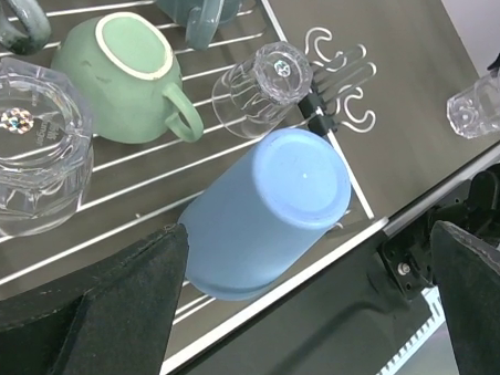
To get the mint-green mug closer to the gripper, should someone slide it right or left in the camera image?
right

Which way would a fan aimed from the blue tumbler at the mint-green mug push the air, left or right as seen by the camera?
left

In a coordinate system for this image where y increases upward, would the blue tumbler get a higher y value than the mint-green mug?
no

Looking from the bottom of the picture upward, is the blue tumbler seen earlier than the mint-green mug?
yes

